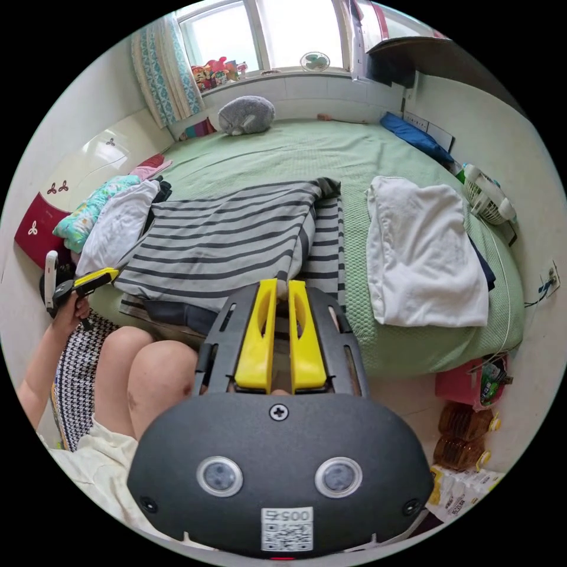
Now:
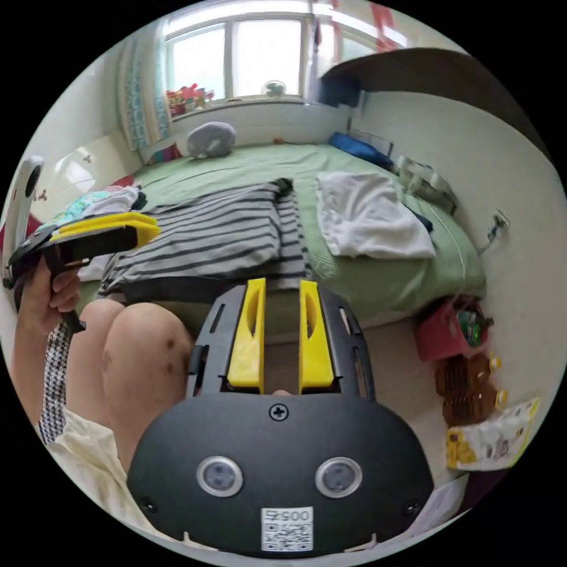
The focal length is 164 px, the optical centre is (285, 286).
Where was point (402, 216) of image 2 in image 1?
[467, 264]
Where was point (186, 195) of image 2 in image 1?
[214, 187]
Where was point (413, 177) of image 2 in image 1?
[480, 194]
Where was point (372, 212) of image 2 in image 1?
[434, 257]
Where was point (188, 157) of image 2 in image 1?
[222, 133]
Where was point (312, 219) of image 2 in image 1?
[359, 251]
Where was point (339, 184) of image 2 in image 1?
[399, 203]
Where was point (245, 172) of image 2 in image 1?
[283, 159]
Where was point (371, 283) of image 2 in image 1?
[408, 352]
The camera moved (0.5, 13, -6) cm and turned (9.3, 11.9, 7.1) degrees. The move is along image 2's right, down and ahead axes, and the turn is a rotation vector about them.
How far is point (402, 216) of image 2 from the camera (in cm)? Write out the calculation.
In image 1: (467, 264)
Lens distortion: too large to triangulate
Depth ≈ 33.7 cm
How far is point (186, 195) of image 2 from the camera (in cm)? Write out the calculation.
In image 1: (214, 187)
Lens distortion: too large to triangulate
Depth ≈ 50.1 cm
